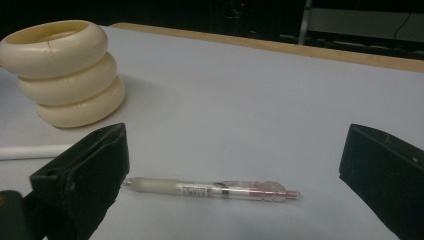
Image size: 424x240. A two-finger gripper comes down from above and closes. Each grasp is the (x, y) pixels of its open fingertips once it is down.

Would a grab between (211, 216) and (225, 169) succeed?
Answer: Yes

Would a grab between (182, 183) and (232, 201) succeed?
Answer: No

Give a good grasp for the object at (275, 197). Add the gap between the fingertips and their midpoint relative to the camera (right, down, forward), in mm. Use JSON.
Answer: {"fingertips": [[206, 210], [210, 172]], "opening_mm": 35, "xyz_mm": [-3, 58, 179]}

